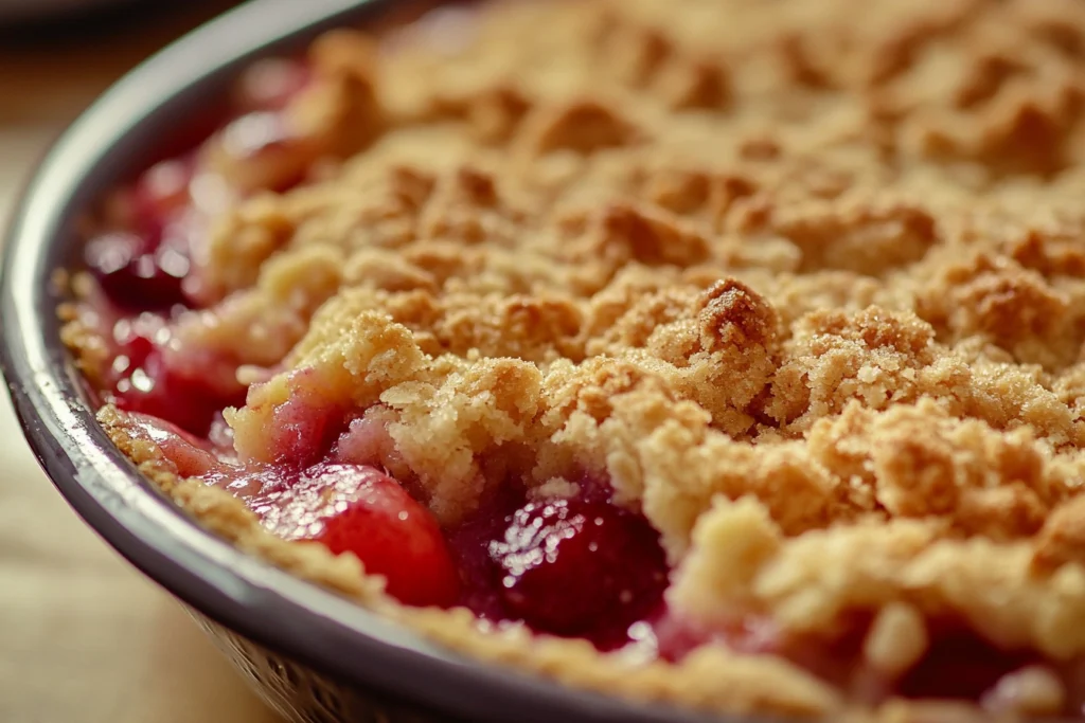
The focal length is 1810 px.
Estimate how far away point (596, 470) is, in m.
0.199
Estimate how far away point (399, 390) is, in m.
0.207
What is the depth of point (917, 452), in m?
0.186
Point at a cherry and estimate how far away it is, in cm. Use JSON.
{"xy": [366, 528], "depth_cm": 19.1}
